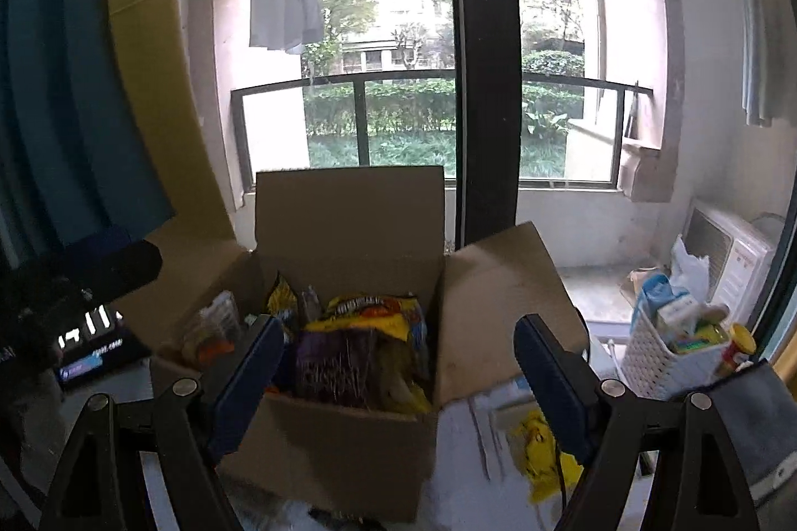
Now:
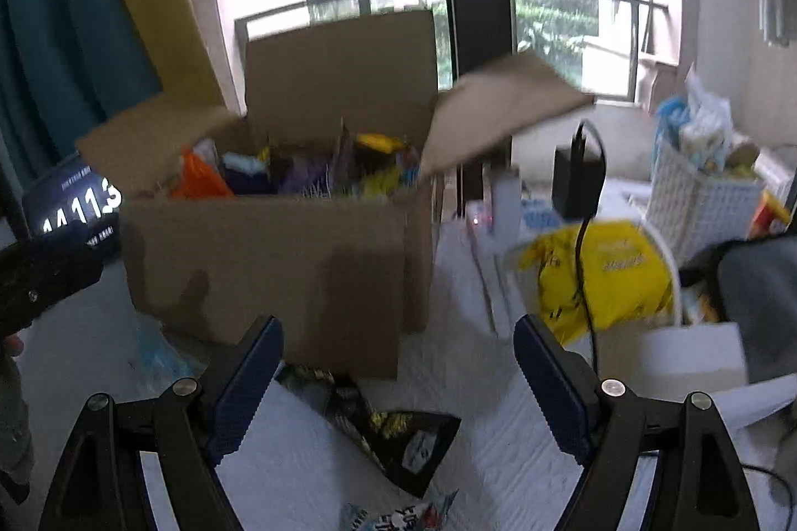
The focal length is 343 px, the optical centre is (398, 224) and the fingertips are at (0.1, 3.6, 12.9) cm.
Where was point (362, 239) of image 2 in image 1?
[393, 443]
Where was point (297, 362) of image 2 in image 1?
[331, 508]
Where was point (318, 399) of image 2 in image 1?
out of view
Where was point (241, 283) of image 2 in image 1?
[283, 456]
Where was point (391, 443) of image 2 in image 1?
out of view
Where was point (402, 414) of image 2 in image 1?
out of view
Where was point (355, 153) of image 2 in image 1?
[376, 341]
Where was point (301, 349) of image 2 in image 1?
[336, 502]
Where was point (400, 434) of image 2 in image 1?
out of view
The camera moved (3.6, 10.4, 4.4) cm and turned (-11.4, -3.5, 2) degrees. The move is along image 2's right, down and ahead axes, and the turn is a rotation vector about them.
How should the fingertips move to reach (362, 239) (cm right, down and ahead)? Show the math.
Match in image 1: (393, 443)
Lens distortion: too large to triangulate
Depth by eye ≈ 19.2 cm
Right of the camera = (x − centre x) × depth ÷ focal length = (362 − 398) × 19.2 ÷ 343 = -2.0 cm
Down from the camera = (y − centre y) × depth ÷ focal length = (239 − 224) × 19.2 ÷ 343 = 0.8 cm
Offset = (right, down, depth) − fingertips = (-2.0, 0.8, 19.2) − (0.1, 3.6, 12.9) = (-2.1, -2.8, 6.3) cm
Would the fingertips close on that exact spot? no
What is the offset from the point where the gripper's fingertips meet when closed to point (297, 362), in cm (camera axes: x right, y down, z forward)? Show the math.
Match in image 1: (331, 508)
Lens distortion: too large to triangulate
Depth by eye ≈ 21.9 cm
Right of the camera ≈ -7.0 cm
Down from the camera ≈ 9.7 cm
Offset = (right, down, depth) − fingertips = (-7.0, 9.7, 21.9) − (0.1, 3.6, 12.9) = (-7.1, 6.1, 9.0) cm
Would the fingertips close on that exact spot? no
